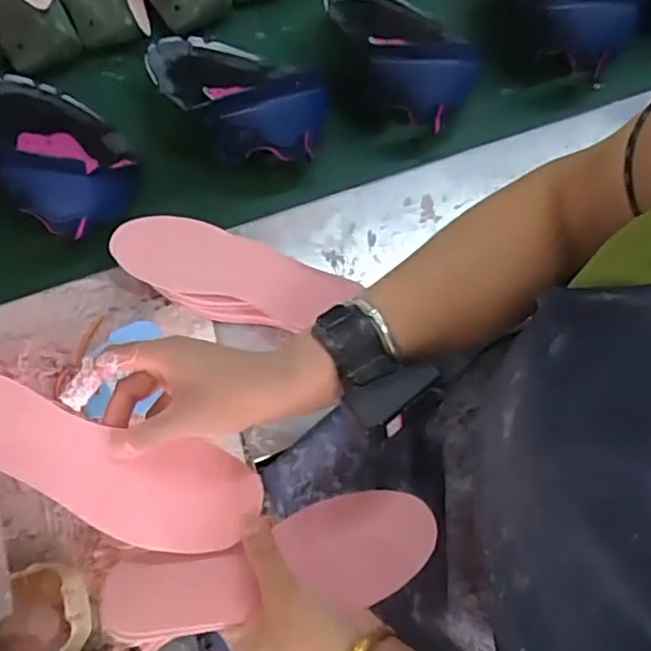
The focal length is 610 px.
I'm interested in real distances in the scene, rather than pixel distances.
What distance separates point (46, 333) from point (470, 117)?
1.717 feet

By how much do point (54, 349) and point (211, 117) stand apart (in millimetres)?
281

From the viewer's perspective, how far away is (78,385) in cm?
41.2

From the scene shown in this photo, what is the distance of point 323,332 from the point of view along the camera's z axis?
1.331 feet

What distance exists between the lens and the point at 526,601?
289 millimetres

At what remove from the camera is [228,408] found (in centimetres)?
39.4

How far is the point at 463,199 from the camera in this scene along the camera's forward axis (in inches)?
26.86

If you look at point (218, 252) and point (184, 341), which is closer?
point (184, 341)

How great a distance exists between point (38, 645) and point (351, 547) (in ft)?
0.933

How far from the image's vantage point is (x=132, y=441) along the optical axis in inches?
15.98

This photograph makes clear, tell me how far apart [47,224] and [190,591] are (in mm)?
412

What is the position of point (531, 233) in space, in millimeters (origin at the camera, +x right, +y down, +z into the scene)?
(130, -58, 399)

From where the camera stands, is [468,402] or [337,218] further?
[337,218]

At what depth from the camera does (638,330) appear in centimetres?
24.3

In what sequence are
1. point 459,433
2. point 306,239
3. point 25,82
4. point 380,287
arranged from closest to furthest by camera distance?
point 380,287, point 459,433, point 306,239, point 25,82

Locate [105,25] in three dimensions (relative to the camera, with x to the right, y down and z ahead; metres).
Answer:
(-0.269, -0.367, 0.758)

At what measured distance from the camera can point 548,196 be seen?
1.320 feet

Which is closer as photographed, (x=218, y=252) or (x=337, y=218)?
(x=218, y=252)

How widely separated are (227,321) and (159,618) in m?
0.298

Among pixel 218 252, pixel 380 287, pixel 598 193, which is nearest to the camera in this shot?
pixel 598 193

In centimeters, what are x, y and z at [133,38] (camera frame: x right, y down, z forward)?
(-23.7, -35.4, 76.6)

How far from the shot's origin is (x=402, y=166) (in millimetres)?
696

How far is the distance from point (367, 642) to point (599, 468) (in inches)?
7.38
